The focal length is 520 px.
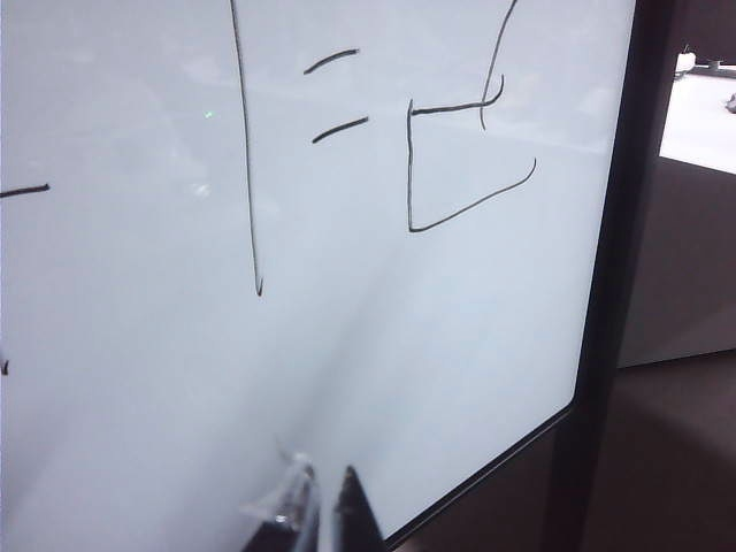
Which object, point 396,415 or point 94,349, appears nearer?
point 94,349

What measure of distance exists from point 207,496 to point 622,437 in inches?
51.06

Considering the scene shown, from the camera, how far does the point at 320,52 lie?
212 millimetres

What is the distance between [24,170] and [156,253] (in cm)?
5.1

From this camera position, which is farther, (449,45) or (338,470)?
(338,470)

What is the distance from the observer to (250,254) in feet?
0.74

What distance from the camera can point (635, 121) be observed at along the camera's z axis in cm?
36.1

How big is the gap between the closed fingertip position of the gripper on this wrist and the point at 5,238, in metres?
0.14

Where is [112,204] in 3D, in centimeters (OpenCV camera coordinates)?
(-9.4, -2.6, 18.5)

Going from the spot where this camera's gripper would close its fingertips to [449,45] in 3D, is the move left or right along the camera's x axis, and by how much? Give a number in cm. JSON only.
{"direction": "right", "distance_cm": 4.3}

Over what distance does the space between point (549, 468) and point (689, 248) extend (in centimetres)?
92.3

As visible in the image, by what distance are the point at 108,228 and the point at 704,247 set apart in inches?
56.61

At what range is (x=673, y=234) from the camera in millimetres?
1269

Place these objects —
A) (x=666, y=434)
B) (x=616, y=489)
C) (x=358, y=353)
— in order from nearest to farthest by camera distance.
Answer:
(x=358, y=353) → (x=616, y=489) → (x=666, y=434)

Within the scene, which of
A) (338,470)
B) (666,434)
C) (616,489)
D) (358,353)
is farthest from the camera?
(666,434)

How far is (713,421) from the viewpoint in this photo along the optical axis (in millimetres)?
1331

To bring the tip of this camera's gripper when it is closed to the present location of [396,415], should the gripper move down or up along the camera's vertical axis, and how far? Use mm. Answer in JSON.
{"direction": "down", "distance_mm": 50}

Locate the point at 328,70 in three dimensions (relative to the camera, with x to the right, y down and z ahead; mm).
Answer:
(-20, -86, 217)

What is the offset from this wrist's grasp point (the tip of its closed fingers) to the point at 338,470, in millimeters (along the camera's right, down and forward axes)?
(-14, 79, 222)

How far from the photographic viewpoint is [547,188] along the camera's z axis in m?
0.34

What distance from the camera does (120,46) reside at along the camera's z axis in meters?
0.17

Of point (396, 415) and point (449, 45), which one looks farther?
point (396, 415)

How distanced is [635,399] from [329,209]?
4.697 feet

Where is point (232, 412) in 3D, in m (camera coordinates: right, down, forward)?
(-0.070, 0.065, 0.252)

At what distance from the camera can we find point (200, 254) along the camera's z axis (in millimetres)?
212

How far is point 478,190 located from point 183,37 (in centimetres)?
17.8

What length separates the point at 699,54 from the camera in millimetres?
1241
